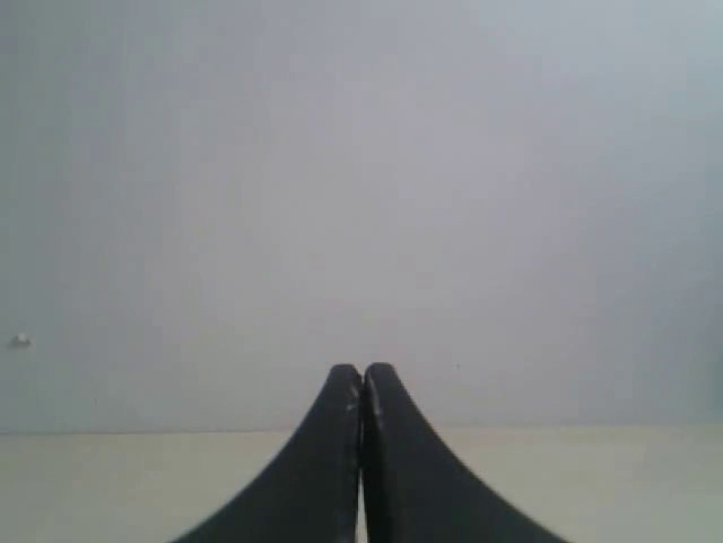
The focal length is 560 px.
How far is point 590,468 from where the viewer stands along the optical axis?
2.002ft

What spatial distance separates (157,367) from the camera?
0.697 meters

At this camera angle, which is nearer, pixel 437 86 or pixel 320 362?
pixel 437 86

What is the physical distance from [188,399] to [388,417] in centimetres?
66.8

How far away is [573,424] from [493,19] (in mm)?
493

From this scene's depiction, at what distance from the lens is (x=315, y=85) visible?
63.3 cm

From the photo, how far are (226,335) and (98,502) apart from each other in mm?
216

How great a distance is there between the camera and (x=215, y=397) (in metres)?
0.702

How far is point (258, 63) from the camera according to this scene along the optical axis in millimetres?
630

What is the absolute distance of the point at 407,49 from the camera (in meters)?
0.623

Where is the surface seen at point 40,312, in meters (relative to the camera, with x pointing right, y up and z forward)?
(-0.391, -0.078, 0.688)

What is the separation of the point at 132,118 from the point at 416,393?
0.470 m

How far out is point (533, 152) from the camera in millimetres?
642

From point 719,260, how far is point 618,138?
19.1 cm

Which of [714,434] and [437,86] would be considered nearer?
[437,86]

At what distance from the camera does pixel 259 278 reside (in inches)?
26.55

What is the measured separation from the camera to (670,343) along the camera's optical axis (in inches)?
26.80

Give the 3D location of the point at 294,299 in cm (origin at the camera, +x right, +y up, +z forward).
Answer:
(-8.0, -6.1, 67.8)

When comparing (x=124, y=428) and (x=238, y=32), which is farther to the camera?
(x=124, y=428)

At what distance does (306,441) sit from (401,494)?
0.019m

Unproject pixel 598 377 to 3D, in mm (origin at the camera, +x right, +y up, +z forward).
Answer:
(293, -157, 690)
